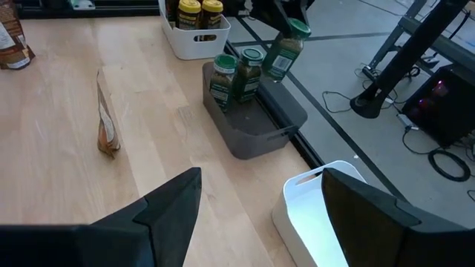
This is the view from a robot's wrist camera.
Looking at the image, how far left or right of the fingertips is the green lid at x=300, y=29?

3.6 in right

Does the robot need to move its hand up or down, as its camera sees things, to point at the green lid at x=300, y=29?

up

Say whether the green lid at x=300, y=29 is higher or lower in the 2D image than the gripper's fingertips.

higher

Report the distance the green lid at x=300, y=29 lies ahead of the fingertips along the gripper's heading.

around 13.2 in

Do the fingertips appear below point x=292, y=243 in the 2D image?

no

